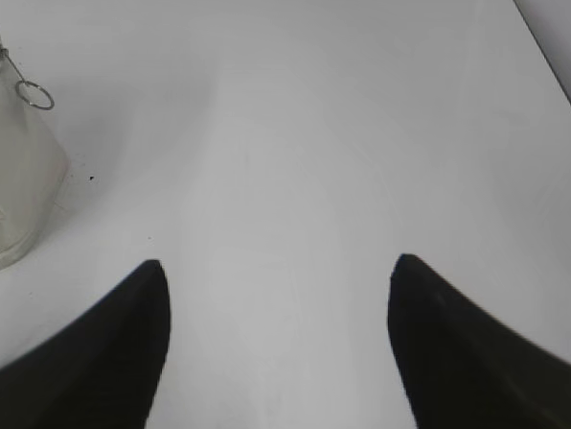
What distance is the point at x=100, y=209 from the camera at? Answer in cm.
Roughly 39.7 cm.
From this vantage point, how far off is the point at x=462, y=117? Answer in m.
Roughly 0.444 m.
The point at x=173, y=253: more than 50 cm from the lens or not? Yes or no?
No.
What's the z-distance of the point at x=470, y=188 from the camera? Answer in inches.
Roughly 15.8 in.
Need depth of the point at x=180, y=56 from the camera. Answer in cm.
Roughly 50.2 cm.
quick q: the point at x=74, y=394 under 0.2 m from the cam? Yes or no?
Yes.
